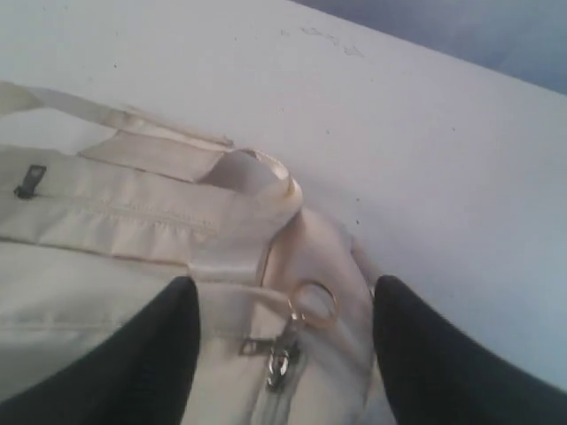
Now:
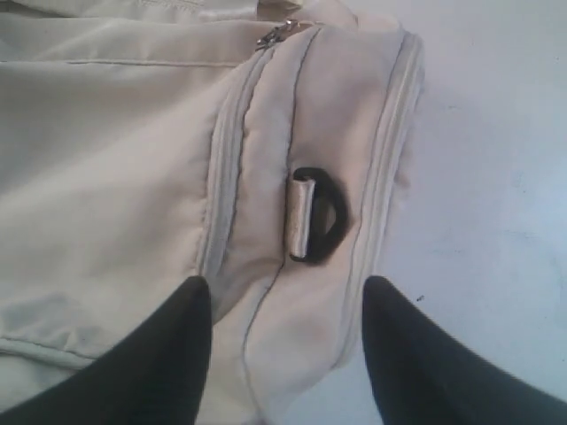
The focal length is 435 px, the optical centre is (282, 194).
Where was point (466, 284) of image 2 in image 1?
out of view
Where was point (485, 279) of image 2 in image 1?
out of view
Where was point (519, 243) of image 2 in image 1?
out of view
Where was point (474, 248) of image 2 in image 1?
out of view
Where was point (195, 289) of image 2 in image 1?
on the gripper
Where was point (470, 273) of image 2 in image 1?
out of view
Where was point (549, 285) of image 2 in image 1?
out of view
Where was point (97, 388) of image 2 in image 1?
on the gripper
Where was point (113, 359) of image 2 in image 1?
on the gripper
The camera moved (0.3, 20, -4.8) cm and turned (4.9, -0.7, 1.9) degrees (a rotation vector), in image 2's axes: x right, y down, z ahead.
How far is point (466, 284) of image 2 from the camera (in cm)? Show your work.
In image 1: out of view, so can't triangulate
Depth by eye ≈ 36.8 cm
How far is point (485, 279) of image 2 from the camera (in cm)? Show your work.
In image 1: out of view, so can't triangulate
Depth by eye ≈ 36.9 cm
